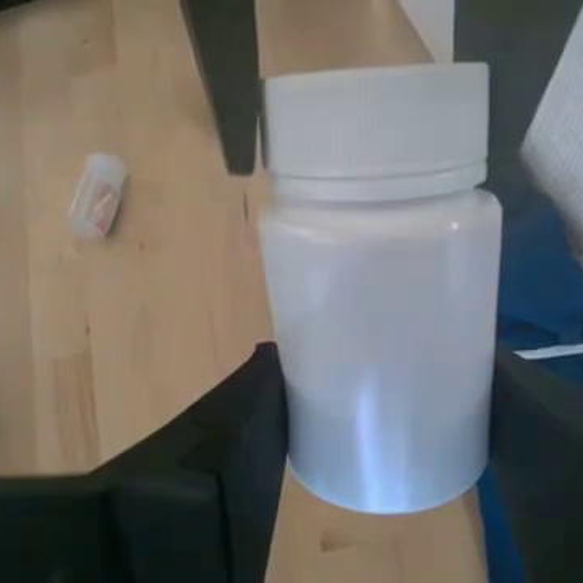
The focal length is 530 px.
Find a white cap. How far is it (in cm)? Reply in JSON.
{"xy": [374, 131], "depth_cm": 7.2}
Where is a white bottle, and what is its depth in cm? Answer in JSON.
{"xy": [382, 225], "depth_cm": 7.4}
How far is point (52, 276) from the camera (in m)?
0.420
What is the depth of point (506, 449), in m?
0.088
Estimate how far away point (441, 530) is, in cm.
32.9
